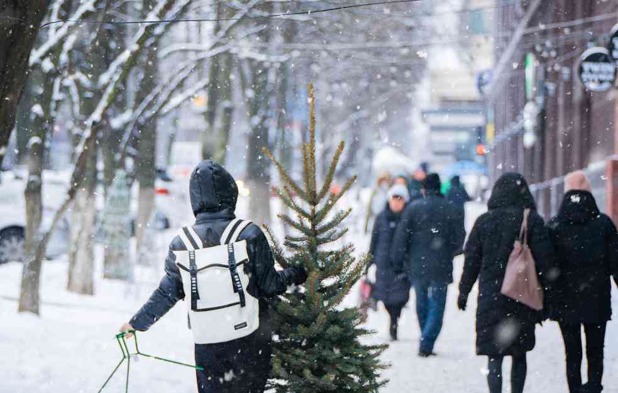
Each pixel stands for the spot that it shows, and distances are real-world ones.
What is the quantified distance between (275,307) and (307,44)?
31.5 m

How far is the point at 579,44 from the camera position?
41250 millimetres

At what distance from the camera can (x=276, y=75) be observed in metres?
44.7

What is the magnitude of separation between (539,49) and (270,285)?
4401 centimetres

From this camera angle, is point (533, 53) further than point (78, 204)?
Yes

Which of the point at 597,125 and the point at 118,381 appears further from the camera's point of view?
the point at 597,125

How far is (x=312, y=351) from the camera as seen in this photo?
9437mm

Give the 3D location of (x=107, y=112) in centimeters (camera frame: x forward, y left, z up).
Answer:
(2172, 261, 108)

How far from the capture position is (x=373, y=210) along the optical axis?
32250mm

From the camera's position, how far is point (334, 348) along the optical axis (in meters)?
9.48

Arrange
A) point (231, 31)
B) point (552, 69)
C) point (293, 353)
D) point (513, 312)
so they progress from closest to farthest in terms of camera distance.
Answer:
point (293, 353)
point (513, 312)
point (231, 31)
point (552, 69)

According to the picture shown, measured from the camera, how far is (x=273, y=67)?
44.2 meters

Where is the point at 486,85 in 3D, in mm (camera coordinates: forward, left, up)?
(76000, -8023, 5035)

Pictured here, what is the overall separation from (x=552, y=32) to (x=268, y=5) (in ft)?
51.2

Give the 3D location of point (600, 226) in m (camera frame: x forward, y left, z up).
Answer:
(12.55, -2.18, -0.23)

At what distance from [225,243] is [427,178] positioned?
9861mm

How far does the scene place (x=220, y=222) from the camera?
8945mm

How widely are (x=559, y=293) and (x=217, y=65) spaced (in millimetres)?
25039

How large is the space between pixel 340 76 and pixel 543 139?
1294cm

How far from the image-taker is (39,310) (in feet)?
67.6

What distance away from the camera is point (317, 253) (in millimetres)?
9859

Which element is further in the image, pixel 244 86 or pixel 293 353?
pixel 244 86

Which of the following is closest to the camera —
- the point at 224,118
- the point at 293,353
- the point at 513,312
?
the point at 293,353
